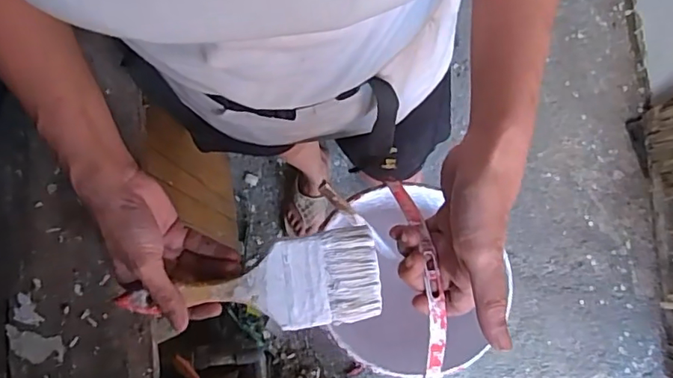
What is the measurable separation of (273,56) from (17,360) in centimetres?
36.4

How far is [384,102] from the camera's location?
0.421m

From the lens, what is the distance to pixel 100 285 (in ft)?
1.583

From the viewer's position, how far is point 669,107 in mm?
1282

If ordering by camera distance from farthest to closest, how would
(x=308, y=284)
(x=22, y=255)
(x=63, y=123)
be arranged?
(x=22, y=255)
(x=308, y=284)
(x=63, y=123)

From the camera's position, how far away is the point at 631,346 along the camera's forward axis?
4.300ft

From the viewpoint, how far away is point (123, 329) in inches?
18.73

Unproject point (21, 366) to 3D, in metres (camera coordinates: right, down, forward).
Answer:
(-0.278, 0.157, 0.471)

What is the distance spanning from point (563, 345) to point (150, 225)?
1.198 m

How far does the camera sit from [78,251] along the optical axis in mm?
487

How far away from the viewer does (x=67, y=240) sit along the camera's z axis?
486 millimetres

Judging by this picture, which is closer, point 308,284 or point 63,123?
point 63,123

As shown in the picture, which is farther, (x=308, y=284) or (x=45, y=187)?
(x=45, y=187)

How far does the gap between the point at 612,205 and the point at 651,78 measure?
1.134 feet

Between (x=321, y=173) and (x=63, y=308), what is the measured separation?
81.3 centimetres

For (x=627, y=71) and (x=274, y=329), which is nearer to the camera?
(x=274, y=329)

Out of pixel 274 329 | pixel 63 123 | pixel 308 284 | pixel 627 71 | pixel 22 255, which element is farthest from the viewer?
pixel 627 71

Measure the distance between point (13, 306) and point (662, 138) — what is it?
54.20 inches

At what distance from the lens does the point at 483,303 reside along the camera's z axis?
0.305m

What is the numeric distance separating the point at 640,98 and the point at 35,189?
1479 millimetres

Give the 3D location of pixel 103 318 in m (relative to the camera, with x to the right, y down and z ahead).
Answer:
(-0.208, 0.116, 0.477)

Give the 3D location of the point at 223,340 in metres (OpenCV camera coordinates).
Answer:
(-0.269, 0.362, 1.279)

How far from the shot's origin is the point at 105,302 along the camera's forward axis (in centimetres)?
48.1
